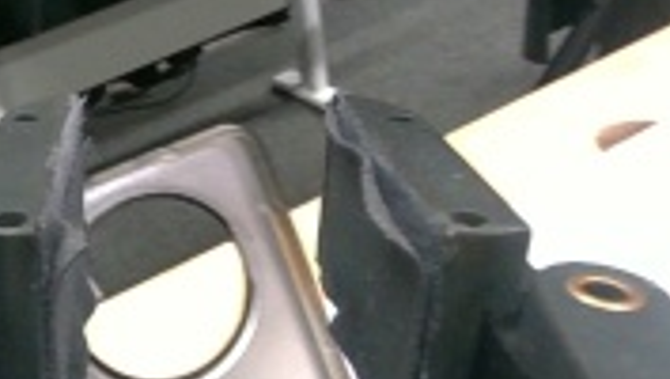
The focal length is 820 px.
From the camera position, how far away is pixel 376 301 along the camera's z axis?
9.6 centimetres

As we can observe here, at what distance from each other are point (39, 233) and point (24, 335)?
1.1cm

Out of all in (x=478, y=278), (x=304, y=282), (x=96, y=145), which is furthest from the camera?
(x=96, y=145)

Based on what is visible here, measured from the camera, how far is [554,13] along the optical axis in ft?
5.180

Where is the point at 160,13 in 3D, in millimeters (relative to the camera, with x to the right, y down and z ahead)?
(-373, -378, 1728)

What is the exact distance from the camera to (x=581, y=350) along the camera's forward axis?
0.072 m

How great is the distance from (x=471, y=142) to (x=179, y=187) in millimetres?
340

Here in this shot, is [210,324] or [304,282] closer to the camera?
[304,282]

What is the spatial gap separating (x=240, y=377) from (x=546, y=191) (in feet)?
0.877

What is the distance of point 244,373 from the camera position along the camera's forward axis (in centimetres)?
22.6

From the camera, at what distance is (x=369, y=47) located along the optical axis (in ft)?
7.165

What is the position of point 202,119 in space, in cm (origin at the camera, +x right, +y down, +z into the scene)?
(-32.2, -16.9, 196.7)

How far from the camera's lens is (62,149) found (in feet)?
0.312

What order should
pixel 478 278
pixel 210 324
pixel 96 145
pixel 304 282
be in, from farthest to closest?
pixel 96 145, pixel 210 324, pixel 304 282, pixel 478 278

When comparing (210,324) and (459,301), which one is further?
(210,324)

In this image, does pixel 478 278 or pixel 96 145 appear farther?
pixel 96 145

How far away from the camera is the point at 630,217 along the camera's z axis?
1.405ft

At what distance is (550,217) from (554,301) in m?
0.366

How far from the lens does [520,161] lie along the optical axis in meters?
0.507

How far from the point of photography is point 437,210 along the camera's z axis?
8.5 cm

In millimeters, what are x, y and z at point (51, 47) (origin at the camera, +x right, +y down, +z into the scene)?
(-577, -292, 1605)

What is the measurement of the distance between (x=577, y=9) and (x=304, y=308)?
4.822 ft

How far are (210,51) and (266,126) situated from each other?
52.1 centimetres
